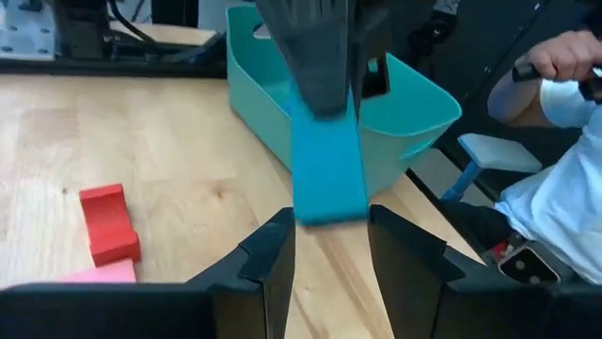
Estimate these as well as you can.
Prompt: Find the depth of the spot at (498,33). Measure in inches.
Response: Looks like 72.3in.

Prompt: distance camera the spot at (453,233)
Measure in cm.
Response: The spot at (453,233) sits about 37.0cm away.

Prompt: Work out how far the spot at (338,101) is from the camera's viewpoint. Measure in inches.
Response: Looks like 4.5in.

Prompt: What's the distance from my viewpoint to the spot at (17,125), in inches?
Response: Its depth is about 11.6in.

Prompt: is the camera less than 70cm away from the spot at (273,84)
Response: Yes.

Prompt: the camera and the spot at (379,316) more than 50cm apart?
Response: No.

